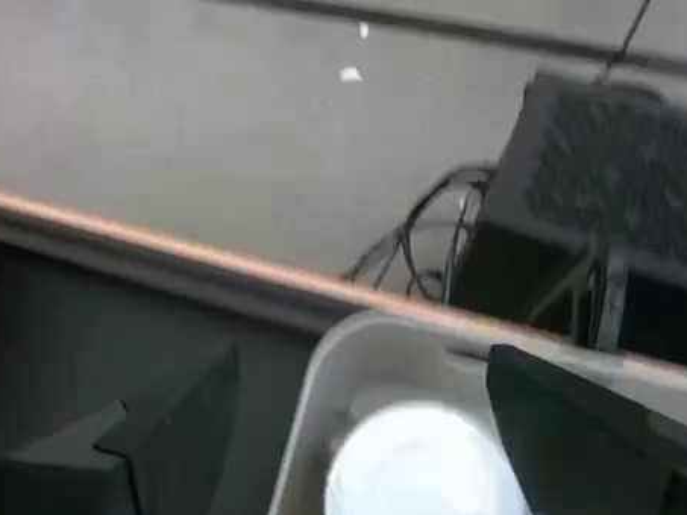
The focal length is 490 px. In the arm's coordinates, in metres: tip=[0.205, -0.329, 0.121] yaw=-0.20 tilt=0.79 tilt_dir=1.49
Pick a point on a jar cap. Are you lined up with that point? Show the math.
Jar cap: pixel (419, 477)
Where the gripper would land if lowered vertically: (375, 402)
Offset right in the image ≈ 0.011 m
Offset up in the image ≈ -0.024 m
Image right, in the arm's axes = (cos(yaw), sin(yaw)) = (cos(-0.20), sin(-0.20)) = (0.980, -0.199)
Image up, in the arm's axes = (-sin(yaw), cos(yaw)) = (0.199, 0.980)
Move = offset right × image right + offset up × image up = 0.011 × (0.980, -0.199) + (-0.024) × (0.199, 0.980) = (0.006, -0.026) m
Target = tip + move = (0.205, -0.329) + (0.006, -0.026) = (0.211, -0.355) m
Distance to move = √(0.006² + (-0.026)²) = 0.027 m
Lined up (within 0.02 m)? 0.027 ≥ 0.02, so no
